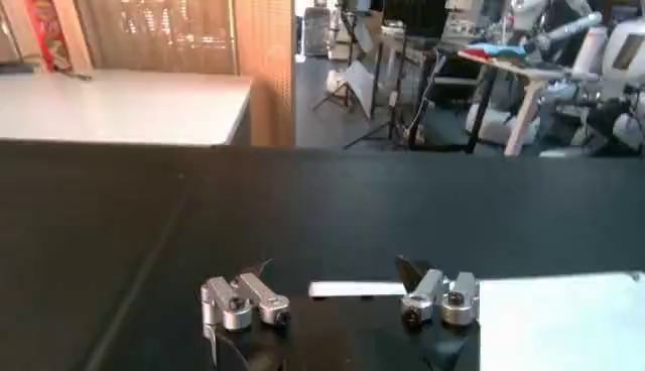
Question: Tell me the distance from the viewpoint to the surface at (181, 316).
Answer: It's 306 millimetres away.

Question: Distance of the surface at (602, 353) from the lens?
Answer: Maybe 285 millimetres.

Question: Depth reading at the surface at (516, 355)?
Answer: Estimated at 278 millimetres.

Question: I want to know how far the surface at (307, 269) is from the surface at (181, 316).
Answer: 131 millimetres

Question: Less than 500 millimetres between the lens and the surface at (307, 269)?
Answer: yes

